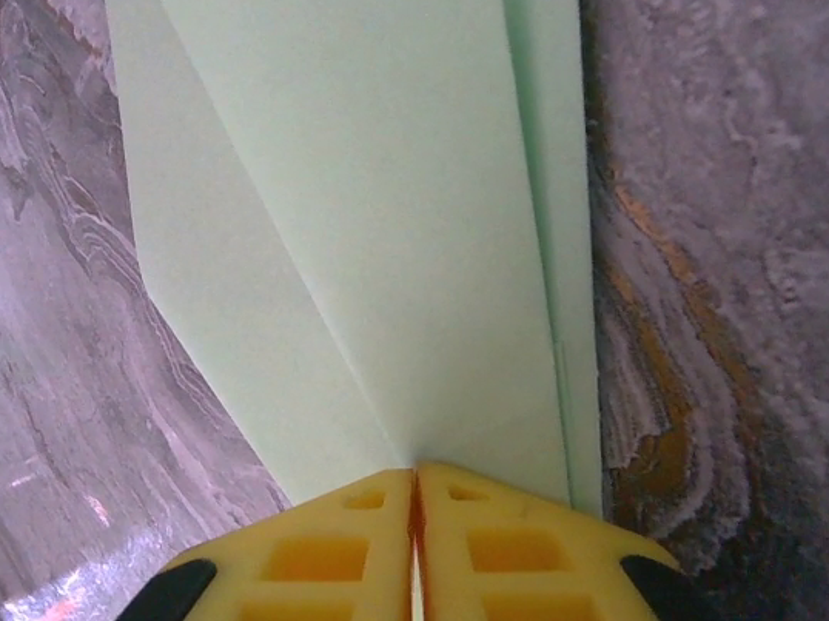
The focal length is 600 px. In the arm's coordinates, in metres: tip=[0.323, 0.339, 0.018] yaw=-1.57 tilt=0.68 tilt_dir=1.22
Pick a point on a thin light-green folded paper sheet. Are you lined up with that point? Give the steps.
Thin light-green folded paper sheet: at (336, 174)
Where the gripper would land if lowered straight down: (427, 490)
Gap right in the image ≈ -0.011 m
Gap up in the image ≈ 0.049 m
Image right, in the arm's axes = (cos(yaw), sin(yaw)) = (cos(-1.57), sin(-1.57)) = (0.001, -1.000)
Image up, in the arm's axes = (-sin(yaw), cos(yaw)) = (1.000, 0.001)
Move = gap right · image right + gap up · image up = -0.011 · (0.001, -1.000) + 0.049 · (1.000, 0.001) = (0.049, 0.011) m
Goal = tip + move = (0.323, 0.339) + (0.049, 0.011) = (0.372, 0.350) m
Length of the move = √(0.049² + 0.011²) = 0.050 m
Lined up (within 0.02 m)? 0.050 ≥ 0.02, so no
